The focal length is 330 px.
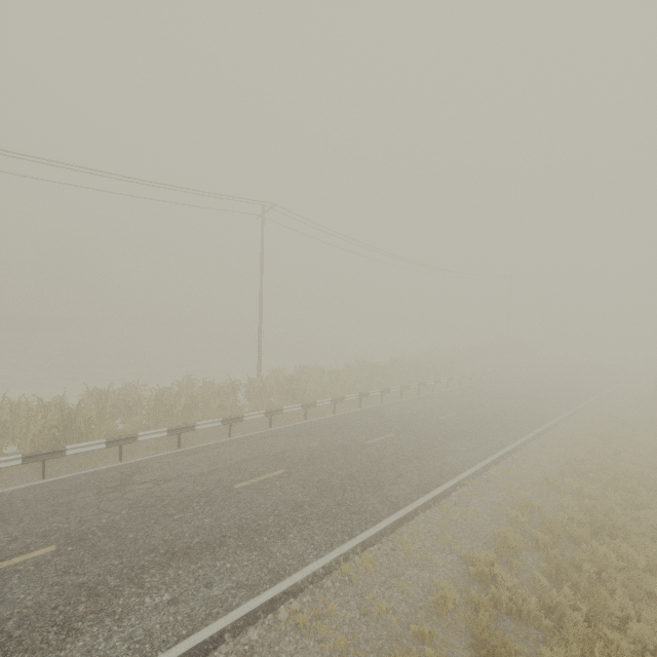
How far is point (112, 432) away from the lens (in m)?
13.4

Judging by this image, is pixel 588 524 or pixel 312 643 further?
pixel 588 524

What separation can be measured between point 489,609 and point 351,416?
11.1m

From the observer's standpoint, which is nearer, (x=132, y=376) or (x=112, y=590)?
(x=112, y=590)

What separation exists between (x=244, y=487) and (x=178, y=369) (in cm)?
2292

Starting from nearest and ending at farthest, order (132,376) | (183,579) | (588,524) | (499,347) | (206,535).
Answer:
1. (183,579)
2. (206,535)
3. (588,524)
4. (132,376)
5. (499,347)

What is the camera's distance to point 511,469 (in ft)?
41.7

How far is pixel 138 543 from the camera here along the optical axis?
287 inches

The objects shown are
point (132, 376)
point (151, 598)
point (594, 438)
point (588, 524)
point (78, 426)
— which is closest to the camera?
point (151, 598)

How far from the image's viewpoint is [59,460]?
11.2 m

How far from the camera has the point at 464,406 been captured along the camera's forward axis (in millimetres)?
20297

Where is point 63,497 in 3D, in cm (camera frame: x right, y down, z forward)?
(-712, 453, 881)

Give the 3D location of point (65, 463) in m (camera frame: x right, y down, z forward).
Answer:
(-8.83, 4.53, 11.02)

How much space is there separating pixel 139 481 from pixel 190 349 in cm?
3483

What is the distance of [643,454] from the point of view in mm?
14453

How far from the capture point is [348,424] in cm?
1582

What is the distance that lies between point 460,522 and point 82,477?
440 inches

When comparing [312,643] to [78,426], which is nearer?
[312,643]

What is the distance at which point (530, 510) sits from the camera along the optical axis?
9.63 metres

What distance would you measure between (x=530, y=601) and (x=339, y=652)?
3.89 m
